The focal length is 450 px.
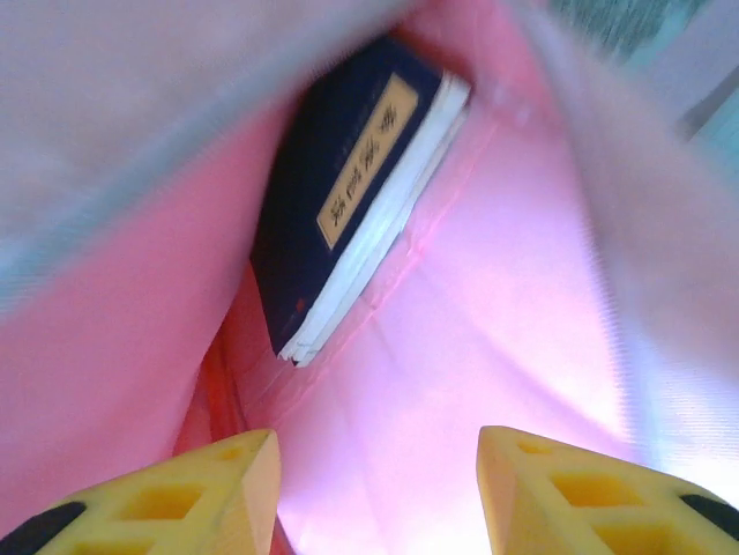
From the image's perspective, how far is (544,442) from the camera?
8.1cm

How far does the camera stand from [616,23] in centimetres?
19.7

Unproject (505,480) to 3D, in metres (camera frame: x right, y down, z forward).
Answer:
(0.023, 0.035, 0.077)

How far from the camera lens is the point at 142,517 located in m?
0.07

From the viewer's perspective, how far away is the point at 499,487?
0.08 m

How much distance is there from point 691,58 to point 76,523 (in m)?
0.23

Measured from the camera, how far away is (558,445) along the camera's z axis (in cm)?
7.9

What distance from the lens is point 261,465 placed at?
80 mm

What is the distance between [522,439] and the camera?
8.2 cm

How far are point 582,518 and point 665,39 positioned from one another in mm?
202

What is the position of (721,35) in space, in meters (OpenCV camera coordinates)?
(0.132, -0.092, 0.170)

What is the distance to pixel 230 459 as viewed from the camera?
7.7 cm

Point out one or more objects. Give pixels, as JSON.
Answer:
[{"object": "gold label", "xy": [346, 197]}]
